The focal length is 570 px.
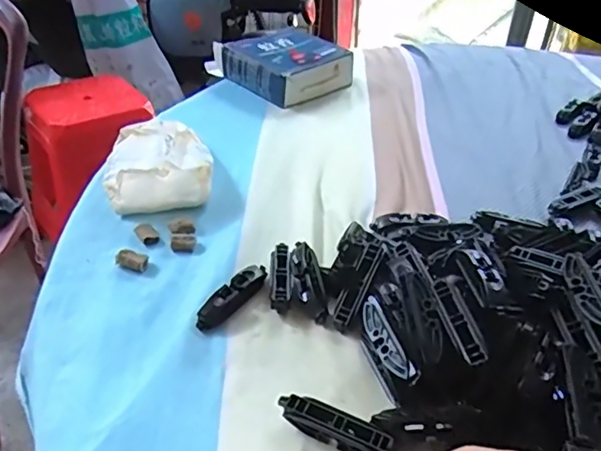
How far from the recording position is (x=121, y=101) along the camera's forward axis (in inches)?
65.53

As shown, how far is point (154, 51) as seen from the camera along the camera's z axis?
2289mm

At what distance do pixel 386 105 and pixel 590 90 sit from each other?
353 millimetres

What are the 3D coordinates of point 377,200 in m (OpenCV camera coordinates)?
(0.083, -0.027, 0.619)

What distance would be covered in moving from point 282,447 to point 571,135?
2.043 feet

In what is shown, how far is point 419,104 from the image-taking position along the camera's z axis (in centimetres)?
82.3

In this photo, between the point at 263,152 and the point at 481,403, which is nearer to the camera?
the point at 481,403

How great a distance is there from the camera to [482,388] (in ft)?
1.255

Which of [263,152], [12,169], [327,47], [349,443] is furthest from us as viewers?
[12,169]

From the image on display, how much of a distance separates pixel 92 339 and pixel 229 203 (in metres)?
0.211

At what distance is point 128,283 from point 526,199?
0.431m

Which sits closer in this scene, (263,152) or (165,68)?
(263,152)

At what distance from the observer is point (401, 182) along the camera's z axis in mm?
648

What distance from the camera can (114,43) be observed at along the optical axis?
2.297m

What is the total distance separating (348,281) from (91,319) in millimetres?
214

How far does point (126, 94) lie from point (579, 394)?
5.105ft

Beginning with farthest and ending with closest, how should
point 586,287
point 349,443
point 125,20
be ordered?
point 125,20 → point 586,287 → point 349,443

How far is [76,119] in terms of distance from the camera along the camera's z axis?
1.558m

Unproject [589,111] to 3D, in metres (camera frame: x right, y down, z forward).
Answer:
(0.409, -0.161, 0.806)

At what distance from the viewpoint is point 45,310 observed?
1.585 feet

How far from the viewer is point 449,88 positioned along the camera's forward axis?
87.7 cm

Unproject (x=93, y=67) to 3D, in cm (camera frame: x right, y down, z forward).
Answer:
(-86.6, -66.1, 238.7)
